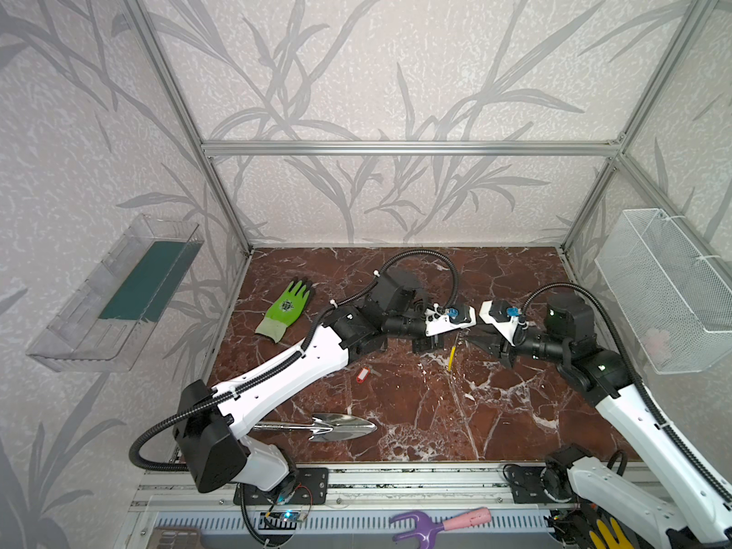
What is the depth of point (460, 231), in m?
1.238
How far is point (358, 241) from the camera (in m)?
1.269
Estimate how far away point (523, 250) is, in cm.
123.4
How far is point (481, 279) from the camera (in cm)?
114.4
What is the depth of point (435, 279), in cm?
114.6
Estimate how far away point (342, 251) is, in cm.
122.9
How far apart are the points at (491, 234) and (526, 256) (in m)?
0.147
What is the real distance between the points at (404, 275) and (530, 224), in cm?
83.2
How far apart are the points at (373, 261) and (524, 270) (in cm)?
52.8
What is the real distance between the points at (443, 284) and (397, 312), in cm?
59.2
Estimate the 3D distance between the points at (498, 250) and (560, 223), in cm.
23.9
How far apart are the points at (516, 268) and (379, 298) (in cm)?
77.9
